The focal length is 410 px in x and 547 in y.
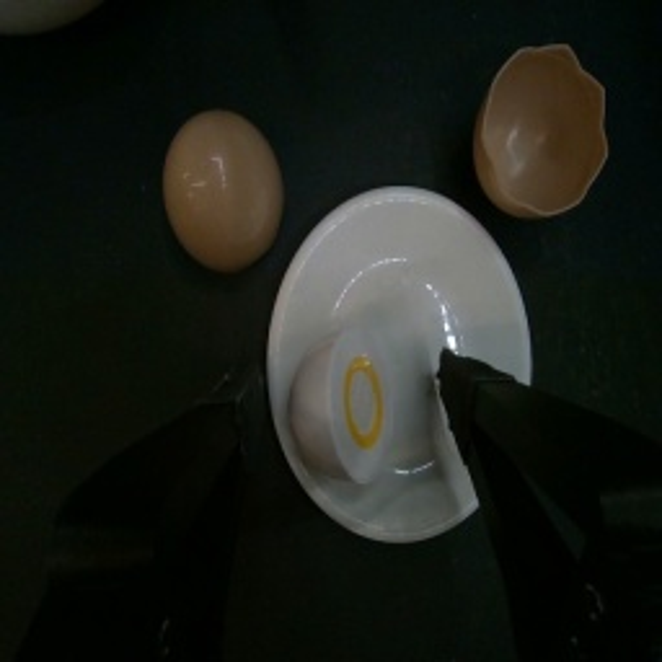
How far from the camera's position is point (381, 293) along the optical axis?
0.154 m

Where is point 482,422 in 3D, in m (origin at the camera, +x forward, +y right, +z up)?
(0.115, 0.042, -0.020)

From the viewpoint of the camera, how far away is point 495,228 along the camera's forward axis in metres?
0.166

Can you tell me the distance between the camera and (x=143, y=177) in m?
0.154

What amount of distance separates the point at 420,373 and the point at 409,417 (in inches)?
0.52

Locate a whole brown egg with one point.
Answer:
(223,190)

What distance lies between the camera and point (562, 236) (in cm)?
16.9

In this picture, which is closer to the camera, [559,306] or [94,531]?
[94,531]

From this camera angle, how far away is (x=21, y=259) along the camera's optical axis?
0.487ft

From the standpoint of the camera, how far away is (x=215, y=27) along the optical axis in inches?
6.26

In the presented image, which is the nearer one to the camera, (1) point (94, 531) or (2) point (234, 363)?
(1) point (94, 531)

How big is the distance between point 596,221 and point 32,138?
8.92 inches

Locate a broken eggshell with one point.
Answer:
[539,133]

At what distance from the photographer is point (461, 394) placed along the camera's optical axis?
127 millimetres

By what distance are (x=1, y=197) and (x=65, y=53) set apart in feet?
0.156

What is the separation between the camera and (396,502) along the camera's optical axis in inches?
5.95

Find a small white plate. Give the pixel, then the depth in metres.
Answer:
(466,288), 0.155 metres

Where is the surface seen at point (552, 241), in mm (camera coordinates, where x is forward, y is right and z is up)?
(169, 92, 27)

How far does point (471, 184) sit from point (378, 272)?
0.166 ft

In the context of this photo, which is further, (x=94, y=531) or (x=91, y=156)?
(x=91, y=156)
